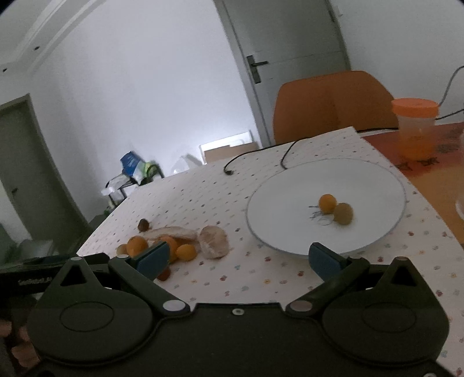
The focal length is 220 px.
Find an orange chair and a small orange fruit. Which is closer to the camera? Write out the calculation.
Orange chair: pixel (333, 104), depth ≈ 66.8 cm
Small orange fruit: pixel (327, 203), depth ≈ 26.0 cm
Comparison: 26.0 < 66.8
Closer to the camera: small orange fruit
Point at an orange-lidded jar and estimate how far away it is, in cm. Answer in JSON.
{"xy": [415, 127], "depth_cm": 27.2}
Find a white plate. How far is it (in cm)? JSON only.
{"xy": [275, 203], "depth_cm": 30.1}
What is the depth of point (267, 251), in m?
0.252
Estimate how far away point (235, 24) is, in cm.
127.7
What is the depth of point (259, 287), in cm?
21.0
